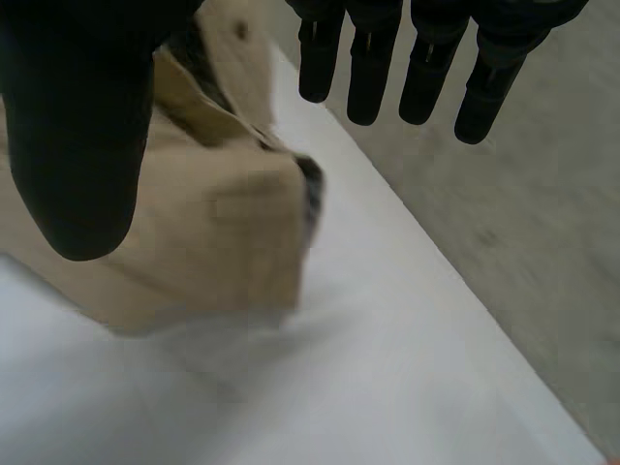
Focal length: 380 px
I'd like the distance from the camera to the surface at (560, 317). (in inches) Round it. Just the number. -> 21
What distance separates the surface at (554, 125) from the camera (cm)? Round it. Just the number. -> 53
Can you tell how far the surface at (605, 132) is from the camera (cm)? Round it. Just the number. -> 50
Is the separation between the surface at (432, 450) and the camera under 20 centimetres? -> No.
